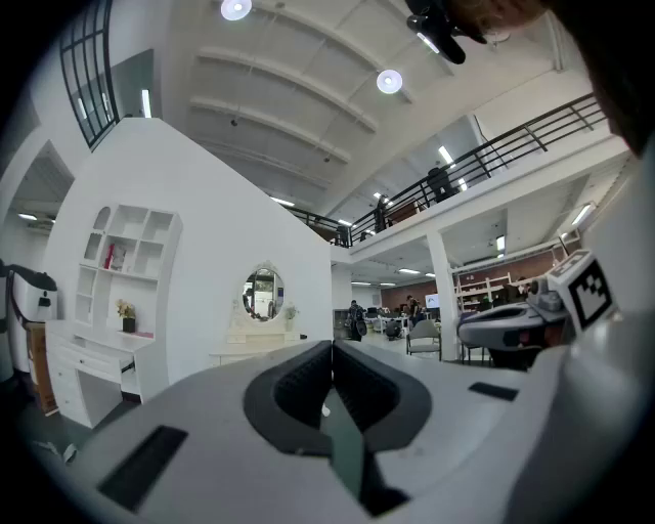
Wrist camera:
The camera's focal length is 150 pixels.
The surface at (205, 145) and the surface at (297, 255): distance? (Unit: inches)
218.7 inches
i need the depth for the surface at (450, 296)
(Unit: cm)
216.9 centimeters
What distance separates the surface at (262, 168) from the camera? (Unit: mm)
4925 millimeters
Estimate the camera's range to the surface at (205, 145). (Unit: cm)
353.7 centimeters
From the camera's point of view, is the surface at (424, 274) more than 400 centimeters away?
yes
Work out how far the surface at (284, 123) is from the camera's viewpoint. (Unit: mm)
3653 millimeters
